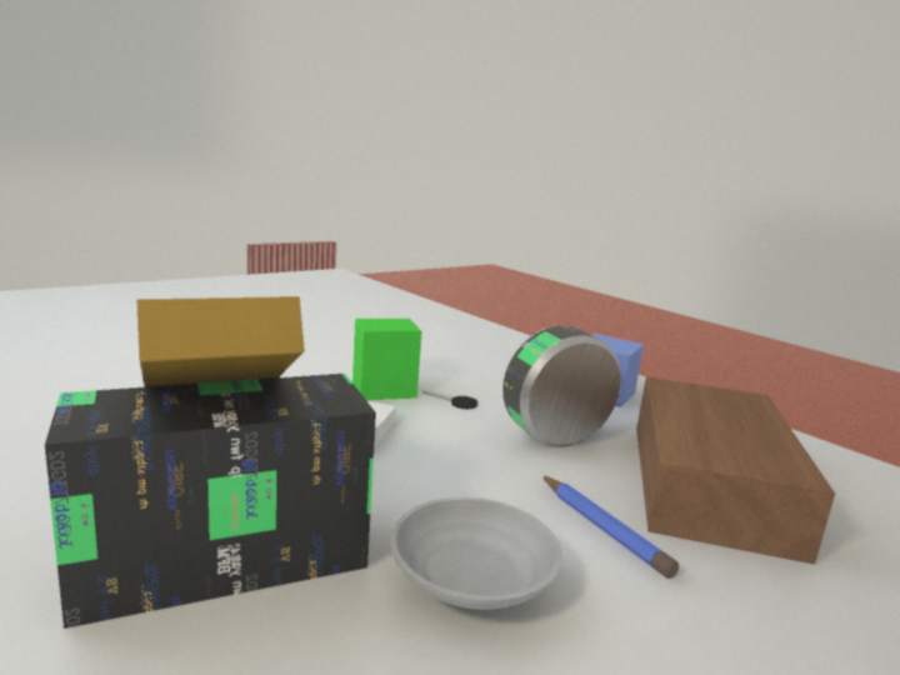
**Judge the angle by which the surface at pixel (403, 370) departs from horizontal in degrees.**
Approximately 90°

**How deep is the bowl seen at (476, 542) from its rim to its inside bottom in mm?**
Approximately 17 mm

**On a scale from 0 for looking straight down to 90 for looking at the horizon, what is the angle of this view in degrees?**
Approximately 74°

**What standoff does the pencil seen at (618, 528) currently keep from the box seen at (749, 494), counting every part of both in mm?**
Approximately 16 mm

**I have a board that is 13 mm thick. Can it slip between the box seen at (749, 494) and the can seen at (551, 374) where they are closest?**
Yes

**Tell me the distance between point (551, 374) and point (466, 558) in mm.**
Approximately 158 mm

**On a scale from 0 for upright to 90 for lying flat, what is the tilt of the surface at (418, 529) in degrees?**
Approximately 42°

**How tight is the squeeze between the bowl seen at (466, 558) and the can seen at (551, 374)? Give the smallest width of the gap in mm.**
Approximately 107 mm

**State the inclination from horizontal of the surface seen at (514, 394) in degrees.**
Approximately 87°

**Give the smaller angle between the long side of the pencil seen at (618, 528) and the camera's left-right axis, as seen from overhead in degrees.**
Approximately 59°

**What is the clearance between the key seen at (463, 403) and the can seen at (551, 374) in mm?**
Approximately 51 mm

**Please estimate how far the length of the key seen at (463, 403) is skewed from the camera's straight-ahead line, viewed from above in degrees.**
Approximately 53°

